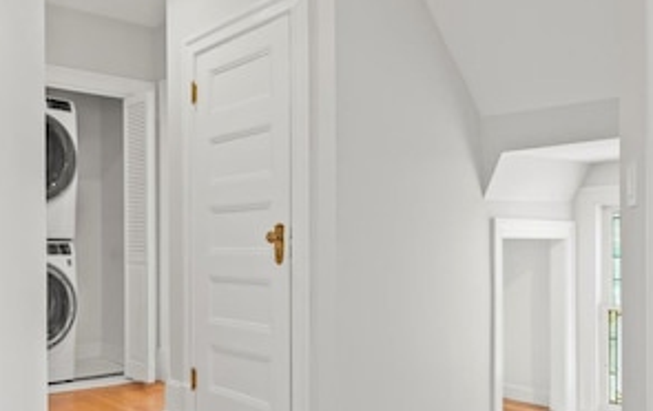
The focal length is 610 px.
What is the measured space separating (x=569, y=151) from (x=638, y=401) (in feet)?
5.84

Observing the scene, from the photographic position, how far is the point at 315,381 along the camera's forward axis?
253 centimetres

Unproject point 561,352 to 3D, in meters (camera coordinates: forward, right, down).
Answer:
(3.96, 1.30, 0.87)

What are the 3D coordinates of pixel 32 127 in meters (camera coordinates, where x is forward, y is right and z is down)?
(2.11, -1.09, -0.30)

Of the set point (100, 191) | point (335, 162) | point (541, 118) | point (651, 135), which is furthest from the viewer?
point (100, 191)

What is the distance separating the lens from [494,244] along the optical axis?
342cm

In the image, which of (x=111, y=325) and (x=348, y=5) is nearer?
(x=348, y=5)

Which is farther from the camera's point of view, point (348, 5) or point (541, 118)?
point (541, 118)

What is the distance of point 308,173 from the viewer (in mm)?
2606

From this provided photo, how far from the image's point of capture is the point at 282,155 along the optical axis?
2.72 m

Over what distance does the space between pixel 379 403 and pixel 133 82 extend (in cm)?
278

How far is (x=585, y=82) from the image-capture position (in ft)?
9.58

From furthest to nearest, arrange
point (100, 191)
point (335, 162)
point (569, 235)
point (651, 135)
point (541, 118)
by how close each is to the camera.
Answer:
point (100, 191) → point (569, 235) → point (541, 118) → point (335, 162) → point (651, 135)

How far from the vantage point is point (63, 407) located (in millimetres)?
3348

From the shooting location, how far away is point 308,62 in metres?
2.64

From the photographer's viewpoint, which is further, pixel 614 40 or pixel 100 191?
pixel 100 191

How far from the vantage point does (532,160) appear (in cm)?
350

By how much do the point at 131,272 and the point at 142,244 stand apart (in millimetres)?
250

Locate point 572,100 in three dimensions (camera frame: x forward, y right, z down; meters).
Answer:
(2.99, 0.99, -0.44)

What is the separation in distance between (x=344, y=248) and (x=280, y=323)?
0.44m

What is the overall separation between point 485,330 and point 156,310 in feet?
6.98

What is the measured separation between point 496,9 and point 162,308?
265 centimetres

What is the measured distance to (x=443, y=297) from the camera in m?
3.11
